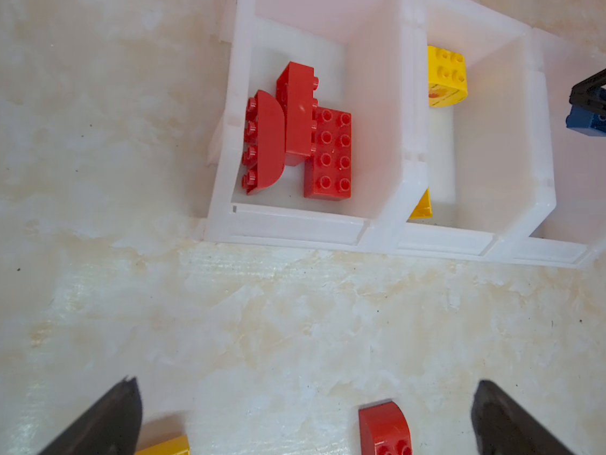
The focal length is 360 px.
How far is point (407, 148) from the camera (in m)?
0.230
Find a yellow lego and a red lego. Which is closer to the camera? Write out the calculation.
Yellow lego: at (448, 69), depth ≈ 30.7 cm
Red lego: at (386, 443), depth ≈ 26.0 cm
Comparison: 26.0 < 30.7
Closer: red lego
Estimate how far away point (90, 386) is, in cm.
21.3
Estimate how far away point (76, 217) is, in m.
0.223
